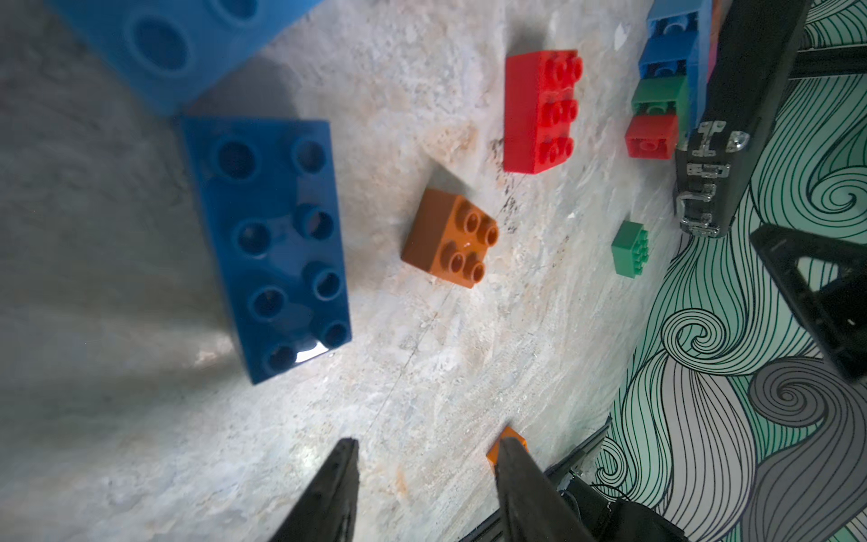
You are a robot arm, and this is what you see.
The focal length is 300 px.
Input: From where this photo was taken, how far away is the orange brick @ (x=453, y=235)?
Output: 12.4 cm
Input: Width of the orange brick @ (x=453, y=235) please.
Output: 3.6 cm
